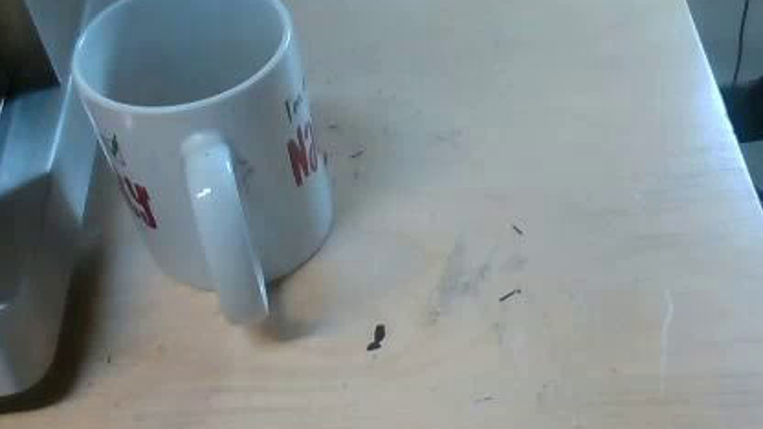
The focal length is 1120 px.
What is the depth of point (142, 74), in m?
0.45
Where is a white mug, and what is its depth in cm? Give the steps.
Pixel: (187, 70)
Edges: (119, 187), (308, 112)
Span in the image = sqrt((308 - 119)**2 + (187 - 112)**2) = 203 px
Actual span ~ 7.7 cm
Distance = focal length * actual span / span in the image = 1120 * 7.7 / 203 = 42.5 cm
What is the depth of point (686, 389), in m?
0.41
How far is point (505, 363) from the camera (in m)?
0.42
